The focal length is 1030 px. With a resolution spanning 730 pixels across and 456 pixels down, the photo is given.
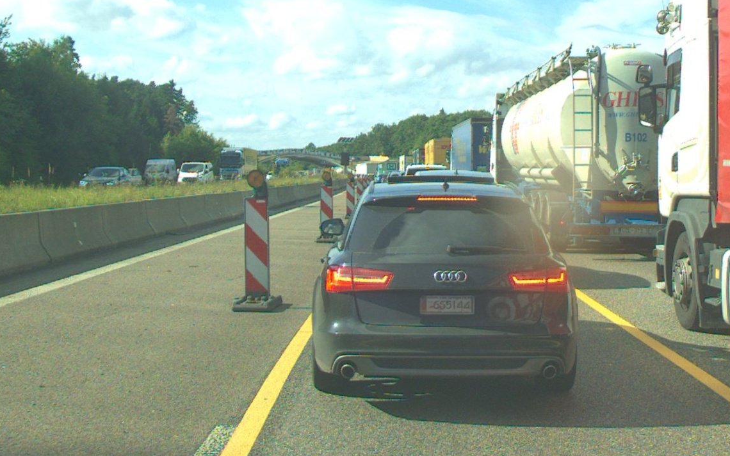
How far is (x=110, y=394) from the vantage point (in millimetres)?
7387

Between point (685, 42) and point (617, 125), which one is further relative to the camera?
point (617, 125)

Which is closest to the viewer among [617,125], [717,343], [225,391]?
[225,391]

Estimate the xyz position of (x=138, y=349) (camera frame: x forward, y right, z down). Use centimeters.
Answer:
(917, -195, 100)

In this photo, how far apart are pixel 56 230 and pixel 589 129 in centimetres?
947

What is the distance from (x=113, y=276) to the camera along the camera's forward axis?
15.4m

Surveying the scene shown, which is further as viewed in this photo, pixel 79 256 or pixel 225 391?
pixel 79 256

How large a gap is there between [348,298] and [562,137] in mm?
13533

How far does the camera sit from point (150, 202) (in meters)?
24.6

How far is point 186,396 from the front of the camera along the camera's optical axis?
7255 mm

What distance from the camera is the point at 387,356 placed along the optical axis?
643 cm

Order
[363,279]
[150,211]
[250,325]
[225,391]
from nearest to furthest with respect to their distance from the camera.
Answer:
[363,279] < [225,391] < [250,325] < [150,211]

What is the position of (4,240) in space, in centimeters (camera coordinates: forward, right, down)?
(1581, -533, 16)

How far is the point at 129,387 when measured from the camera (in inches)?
301

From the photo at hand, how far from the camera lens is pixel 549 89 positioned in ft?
73.0

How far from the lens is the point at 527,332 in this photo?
6442 millimetres

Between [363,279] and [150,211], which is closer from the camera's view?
[363,279]

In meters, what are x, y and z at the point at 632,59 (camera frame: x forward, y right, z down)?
(18.43, 4.87, -2.91)

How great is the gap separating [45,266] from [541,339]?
40.3ft

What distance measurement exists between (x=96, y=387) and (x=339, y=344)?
1.98m

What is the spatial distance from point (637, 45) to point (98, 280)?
1060 centimetres

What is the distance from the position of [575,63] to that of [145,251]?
881 centimetres

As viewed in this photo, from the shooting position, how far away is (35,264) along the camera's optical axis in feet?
54.4
